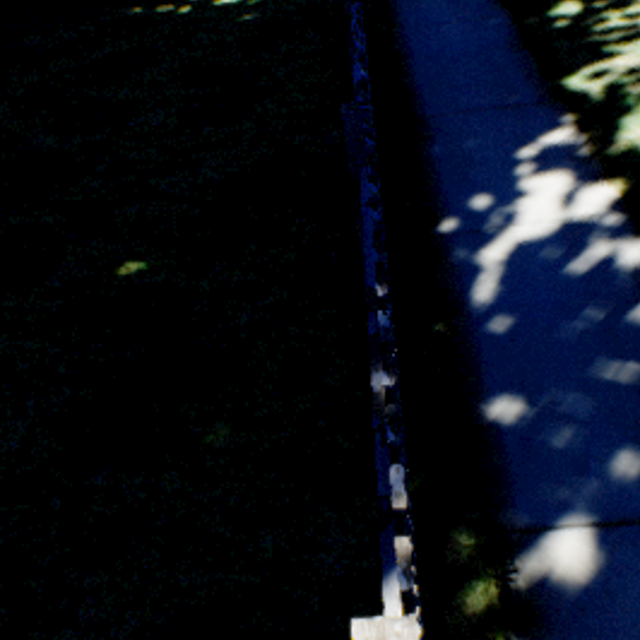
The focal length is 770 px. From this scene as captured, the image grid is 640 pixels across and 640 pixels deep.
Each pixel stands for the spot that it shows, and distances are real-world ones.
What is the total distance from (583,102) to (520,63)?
1027mm

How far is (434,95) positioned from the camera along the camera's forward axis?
6.45 meters

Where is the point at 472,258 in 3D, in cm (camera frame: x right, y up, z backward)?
(90, 35, -445)

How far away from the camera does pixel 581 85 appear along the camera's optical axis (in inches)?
242

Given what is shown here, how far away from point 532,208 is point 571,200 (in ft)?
0.81

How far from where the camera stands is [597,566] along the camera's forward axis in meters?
2.75

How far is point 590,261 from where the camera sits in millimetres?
4265

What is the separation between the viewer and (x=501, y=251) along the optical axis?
4469mm

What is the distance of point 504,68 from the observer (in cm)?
669

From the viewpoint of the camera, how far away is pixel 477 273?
4331mm

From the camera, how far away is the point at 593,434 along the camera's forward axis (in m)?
3.26

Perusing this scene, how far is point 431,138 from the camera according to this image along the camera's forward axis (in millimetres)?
5801

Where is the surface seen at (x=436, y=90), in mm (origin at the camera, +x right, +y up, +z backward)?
(999, 1923, -6523)

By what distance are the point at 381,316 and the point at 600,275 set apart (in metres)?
2.42

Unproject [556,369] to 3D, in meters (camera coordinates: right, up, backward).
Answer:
(1.13, -0.24, -3.61)
